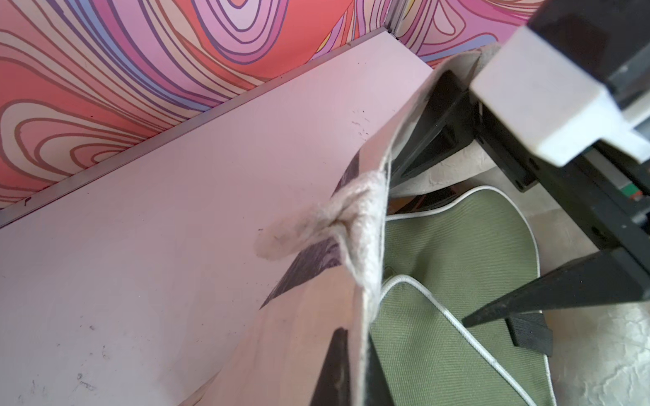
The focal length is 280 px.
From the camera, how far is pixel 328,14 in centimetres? approximately 57.4cm
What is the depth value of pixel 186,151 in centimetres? approximately 45.8cm
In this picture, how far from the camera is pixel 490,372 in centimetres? approximately 20.3cm
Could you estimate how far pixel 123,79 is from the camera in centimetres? approximately 38.5cm
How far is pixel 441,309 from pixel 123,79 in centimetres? approximately 45.5cm
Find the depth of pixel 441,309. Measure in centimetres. approximately 19.7cm
